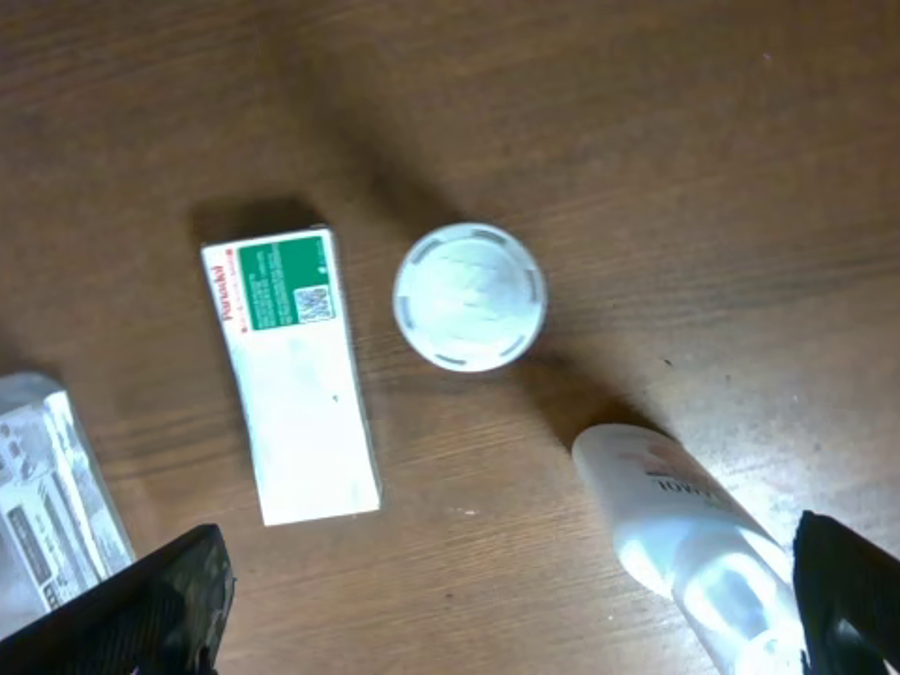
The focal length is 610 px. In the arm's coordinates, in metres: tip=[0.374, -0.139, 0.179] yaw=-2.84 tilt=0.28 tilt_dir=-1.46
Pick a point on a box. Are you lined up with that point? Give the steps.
Box: at (270, 272)
Going straight down, the gripper lands at: (467, 347)
Offset right in the image ≈ -0.079 m
Offset up in the image ≈ 0.036 m
Image right, in the arm's axes = (cos(yaw), sin(yaw)) = (cos(-2.84), sin(-2.84)) = (-0.955, -0.297)
Image up, in the arm's axes = (-sin(yaw), cos(yaw)) = (0.297, -0.955)
Move = offset right · image right + offset up · image up = -0.079 · (-0.955, -0.297) + 0.036 · (0.297, -0.955) = (0.086, -0.011) m
Target = tip + move = (0.374, -0.139) + (0.086, -0.011) = (0.460, -0.150) m
Distance to move = √(0.086² + (-0.011)²) = 0.087 m
Lined up (within 0.02 m)? 0.087 ≥ 0.02, so no
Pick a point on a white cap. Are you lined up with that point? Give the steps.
White cap: at (469, 291)
Going straight down, the gripper lands at: (467, 347)
Offset right in the image ≈ -0.002 m
Offset up in the image ≈ 0.038 m
Image right, in the arm's axes = (cos(yaw), sin(yaw)) = (cos(-2.84), sin(-2.84)) = (-0.955, -0.297)
Image up, in the arm's axes = (-sin(yaw), cos(yaw)) = (0.297, -0.955)
Move = offset right · image right + offset up · image up = -0.002 · (-0.955, -0.297) + 0.038 · (0.297, -0.955) = (0.013, -0.036) m
Target = tip + move = (0.374, -0.139) + (0.013, -0.036) = (0.387, -0.175) m
Distance to move = √(0.013² + (-0.036)²) = 0.038 m
Lined up (within 0.02 m)? 0.038 ≥ 0.02, so no
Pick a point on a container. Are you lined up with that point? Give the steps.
Container: at (12, 542)
Going straight down, the gripper lands at: (467, 347)
Offset right in the image ≈ -0.166 m
Offset up in the image ≈ -0.059 m
Image right, in the arm's axes = (cos(yaw), sin(yaw)) = (cos(-2.84), sin(-2.84)) = (-0.955, -0.297)
Image up, in the arm's axes = (-sin(yaw), cos(yaw)) = (0.297, -0.955)
Move = offset right · image right + offset up · image up = -0.166 · (-0.955, -0.297) + (-0.059) · (0.297, -0.955) = (0.141, 0.106) m
Target = tip + move = (0.374, -0.139) + (0.141, 0.106) = (0.515, -0.033) m
Distance to move = √(0.141² + 0.106²) = 0.176 m
Lined up (within 0.02 m)? 0.176 ≥ 0.02, so no
